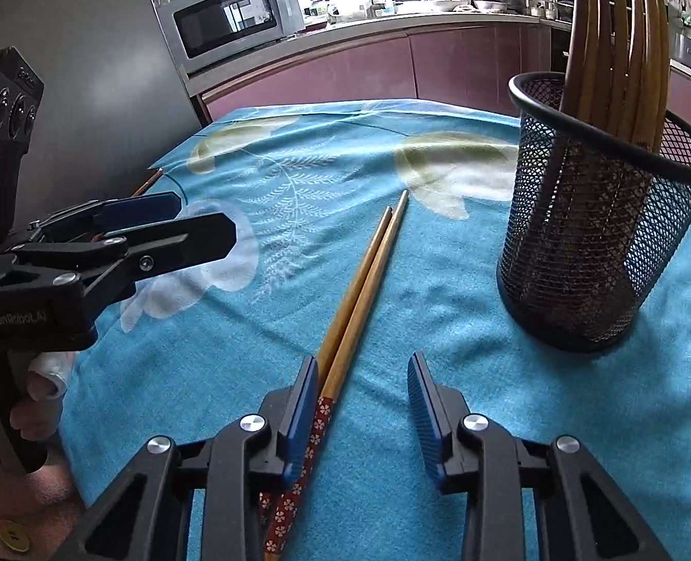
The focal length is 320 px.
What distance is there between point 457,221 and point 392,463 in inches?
5.56

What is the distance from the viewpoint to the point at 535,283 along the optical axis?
113 mm

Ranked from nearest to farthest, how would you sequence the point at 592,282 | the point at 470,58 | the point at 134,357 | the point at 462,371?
the point at 592,282 < the point at 462,371 < the point at 134,357 < the point at 470,58

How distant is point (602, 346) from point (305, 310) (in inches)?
5.90

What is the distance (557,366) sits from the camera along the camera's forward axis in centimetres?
11.1

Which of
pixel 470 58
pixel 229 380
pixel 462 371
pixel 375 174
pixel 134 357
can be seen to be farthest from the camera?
pixel 470 58

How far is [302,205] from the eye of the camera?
22.7 cm

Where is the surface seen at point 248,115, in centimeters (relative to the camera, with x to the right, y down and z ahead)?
(-15.3, -25.7, 43.1)

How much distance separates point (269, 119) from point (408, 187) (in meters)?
0.28

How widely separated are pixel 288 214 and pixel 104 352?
174 millimetres

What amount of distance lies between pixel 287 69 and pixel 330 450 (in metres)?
0.84

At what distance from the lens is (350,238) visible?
19.3 centimetres

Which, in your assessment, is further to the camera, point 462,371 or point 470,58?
point 470,58

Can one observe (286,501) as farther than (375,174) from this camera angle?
No

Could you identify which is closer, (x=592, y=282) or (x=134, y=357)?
(x=592, y=282)

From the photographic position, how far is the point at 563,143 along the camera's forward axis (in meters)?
0.07

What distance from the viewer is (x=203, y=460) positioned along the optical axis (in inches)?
2.69

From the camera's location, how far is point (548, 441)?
0.303 ft

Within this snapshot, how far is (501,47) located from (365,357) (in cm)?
179.8

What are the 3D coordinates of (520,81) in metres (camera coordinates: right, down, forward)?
(0.066, -0.077, 0.090)

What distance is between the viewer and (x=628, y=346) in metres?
0.10

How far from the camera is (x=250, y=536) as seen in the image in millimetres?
44

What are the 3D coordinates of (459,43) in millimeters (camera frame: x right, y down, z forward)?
(457, -995, 979)
